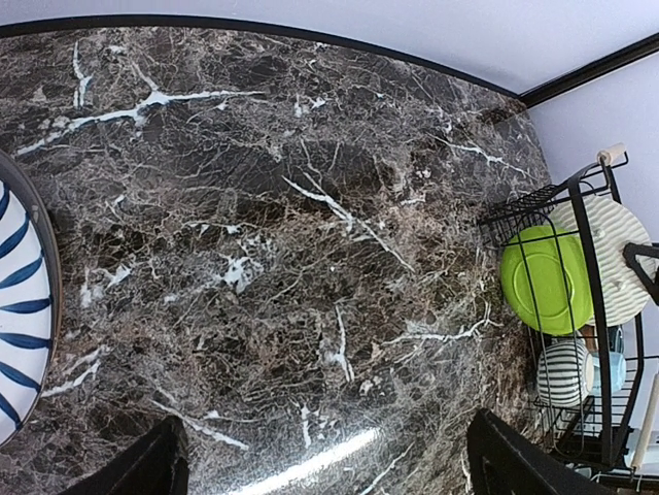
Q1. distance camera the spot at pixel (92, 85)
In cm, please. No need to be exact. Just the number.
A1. 23

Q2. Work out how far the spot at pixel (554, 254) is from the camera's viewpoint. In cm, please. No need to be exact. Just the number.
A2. 36

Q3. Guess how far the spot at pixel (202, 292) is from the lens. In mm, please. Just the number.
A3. 254

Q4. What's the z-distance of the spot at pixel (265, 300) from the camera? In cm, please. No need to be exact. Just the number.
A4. 28

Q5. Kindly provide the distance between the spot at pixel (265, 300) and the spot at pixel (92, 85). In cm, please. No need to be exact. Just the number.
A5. 23

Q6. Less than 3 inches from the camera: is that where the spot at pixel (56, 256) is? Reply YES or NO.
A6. NO

